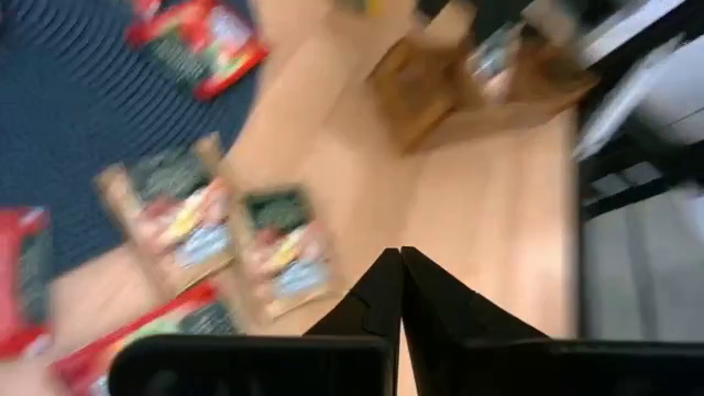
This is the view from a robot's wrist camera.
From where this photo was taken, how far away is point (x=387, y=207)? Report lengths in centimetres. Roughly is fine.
About 28 cm
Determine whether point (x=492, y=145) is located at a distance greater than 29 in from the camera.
No
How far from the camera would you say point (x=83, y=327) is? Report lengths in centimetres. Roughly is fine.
About 16 cm
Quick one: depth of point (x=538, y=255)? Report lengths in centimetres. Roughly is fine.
About 34 cm
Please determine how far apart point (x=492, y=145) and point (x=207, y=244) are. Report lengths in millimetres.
About 293 mm
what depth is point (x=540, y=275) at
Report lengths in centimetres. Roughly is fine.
About 33 cm
